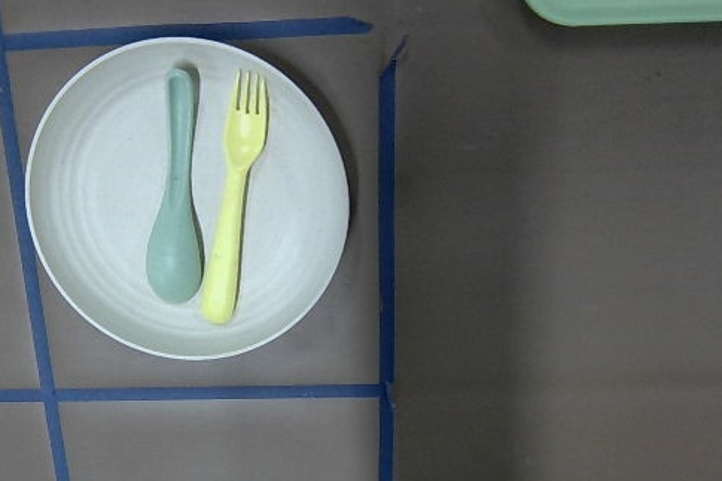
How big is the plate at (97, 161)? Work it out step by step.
Physical size ≈ 20.4 cm
Edges: (186, 37), (186, 358)
Size in the image = 358 - 37 = 321 px
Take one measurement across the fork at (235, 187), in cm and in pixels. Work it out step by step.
Physical size ≈ 15.9 cm
Edges: (213, 321), (254, 75)
Size in the image = √((254 - 213)² + (321 - 75)²) = 249 px
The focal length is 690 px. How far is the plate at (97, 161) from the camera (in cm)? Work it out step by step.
Depth = focal length · physical size / size in the image = 690 · 20.4 / 321 = 43.9 cm
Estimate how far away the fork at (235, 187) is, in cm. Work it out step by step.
Depth = focal length · physical size / size in the image = 690 · 15.9 / 249 = 44.1 cm
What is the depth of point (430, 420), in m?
0.485
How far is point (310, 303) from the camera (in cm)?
43.9
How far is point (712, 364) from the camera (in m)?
0.460
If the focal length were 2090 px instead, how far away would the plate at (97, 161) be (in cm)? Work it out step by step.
Depth = focal length · physical size / size in the image = 2090 · 20.4 / 321 = 132.8 cm
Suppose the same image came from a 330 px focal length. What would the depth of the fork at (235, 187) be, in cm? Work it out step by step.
Depth = focal length · physical size / size in the image = 330 · 15.9 / 249 = 21.1 cm
